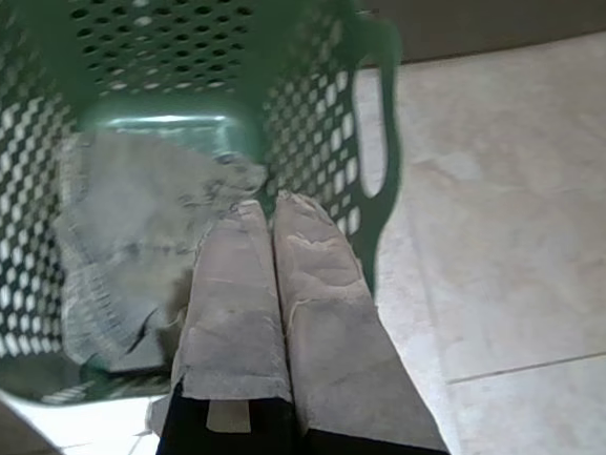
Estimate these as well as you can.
Please tell me the depth of the green basket at x=160, y=2 as seen from the camera.
[A] 64.2 cm [B] 376.6 cm [C] 208.8 cm [D] 115.7 cm
Answer: A
What is the direct line distance between the grey cloth at x=131, y=248 and the green basket at x=160, y=2?
[A] 23.6 cm [B] 11.9 cm
Answer: A
So how far away from us is the grey cloth at x=131, y=248 in this picture?
[A] 62.1 cm [B] 15.1 cm [C] 38.8 cm [D] 24.2 cm
Answer: A
Point x=295, y=27 is it farther from camera than point x=348, y=106?
[A] Yes [B] No
Answer: A
depth of point x=3, y=149
[A] 55.8 cm [B] 29.5 cm [C] 8.2 cm [D] 15.6 cm
Answer: A
If I'm looking through this camera, how far away is point x=30, y=328?
[A] 183.4 cm [B] 58.4 cm [C] 103.5 cm
Answer: B
Could you estimate how far point x=228, y=108 is from the camera?
[A] 176.3 cm [B] 82.0 cm
Answer: B
Is the separation between point x=535, y=327 and the camera under 200 cm?
[A] No [B] Yes
Answer: B
